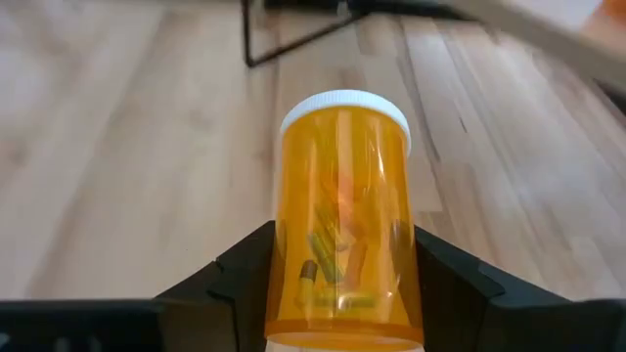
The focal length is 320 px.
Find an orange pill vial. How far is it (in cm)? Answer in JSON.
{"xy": [344, 302], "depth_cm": 6.7}
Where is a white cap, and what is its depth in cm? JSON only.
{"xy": [334, 98], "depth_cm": 9.3}
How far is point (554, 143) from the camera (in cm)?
31.4
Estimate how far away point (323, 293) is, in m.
0.069
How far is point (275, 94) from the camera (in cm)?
31.0
